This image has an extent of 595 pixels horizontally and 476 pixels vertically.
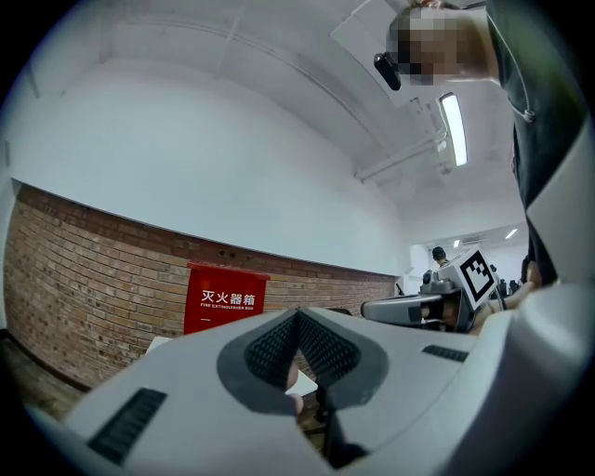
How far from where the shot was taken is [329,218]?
1.440 meters

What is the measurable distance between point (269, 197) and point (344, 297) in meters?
1.430

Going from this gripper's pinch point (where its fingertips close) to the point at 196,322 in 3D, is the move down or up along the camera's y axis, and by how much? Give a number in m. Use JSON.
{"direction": "down", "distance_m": 0.283}

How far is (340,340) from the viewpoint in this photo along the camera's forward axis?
0.212 feet

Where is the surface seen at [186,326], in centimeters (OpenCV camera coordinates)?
(-43.8, 35.0, 41.0)

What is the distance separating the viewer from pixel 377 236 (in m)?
2.073

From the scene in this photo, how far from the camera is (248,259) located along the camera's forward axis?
103.0cm

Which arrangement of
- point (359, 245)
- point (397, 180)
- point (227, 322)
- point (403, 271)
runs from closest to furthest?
point (227, 322), point (359, 245), point (397, 180), point (403, 271)

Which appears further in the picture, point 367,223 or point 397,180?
point 397,180

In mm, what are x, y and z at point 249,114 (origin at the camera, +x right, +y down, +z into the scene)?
(-467, -1201, 1063)

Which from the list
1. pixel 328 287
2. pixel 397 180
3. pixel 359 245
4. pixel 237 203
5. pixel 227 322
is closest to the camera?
pixel 227 322

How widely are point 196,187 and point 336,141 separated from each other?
6.328ft

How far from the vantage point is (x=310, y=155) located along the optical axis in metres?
1.440

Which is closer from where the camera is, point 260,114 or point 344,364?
point 344,364

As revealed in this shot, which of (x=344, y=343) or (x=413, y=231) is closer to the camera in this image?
(x=344, y=343)

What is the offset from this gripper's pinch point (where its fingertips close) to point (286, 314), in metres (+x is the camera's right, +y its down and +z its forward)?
(-0.016, 0.006, -0.010)

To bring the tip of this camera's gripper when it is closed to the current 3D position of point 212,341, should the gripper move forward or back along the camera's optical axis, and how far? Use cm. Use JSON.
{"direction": "back", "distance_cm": 5.0}

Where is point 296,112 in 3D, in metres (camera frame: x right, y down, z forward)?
(-0.021, -1.578, 1.419)

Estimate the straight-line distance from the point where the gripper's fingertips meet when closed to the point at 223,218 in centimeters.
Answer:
90.6

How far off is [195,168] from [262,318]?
1.084 meters

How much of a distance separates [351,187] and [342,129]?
822 mm

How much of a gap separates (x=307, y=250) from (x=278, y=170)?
29.52 inches

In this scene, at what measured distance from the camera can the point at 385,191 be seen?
269.2 centimetres

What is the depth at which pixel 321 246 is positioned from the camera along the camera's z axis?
1.306 meters

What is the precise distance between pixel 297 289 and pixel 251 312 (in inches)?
28.14

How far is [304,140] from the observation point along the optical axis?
143.7 centimetres

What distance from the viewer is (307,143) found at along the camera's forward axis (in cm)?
145.4
